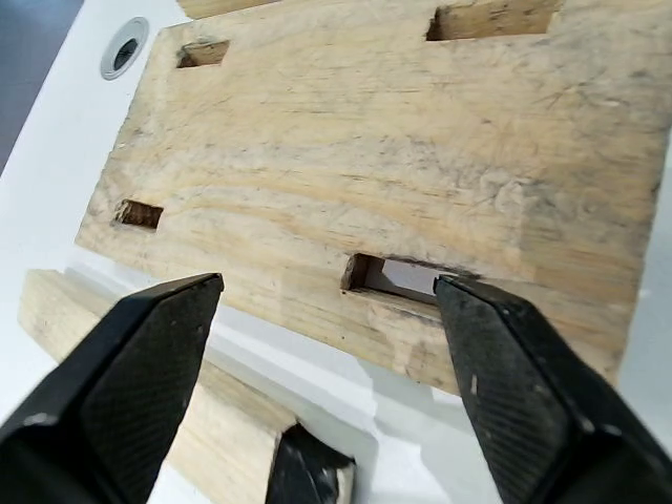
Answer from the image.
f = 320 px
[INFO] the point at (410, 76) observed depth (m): 0.117
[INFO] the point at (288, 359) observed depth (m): 0.139
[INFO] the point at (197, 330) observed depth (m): 0.086
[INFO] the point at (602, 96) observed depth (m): 0.091
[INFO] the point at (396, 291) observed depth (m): 0.113
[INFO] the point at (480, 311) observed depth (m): 0.071
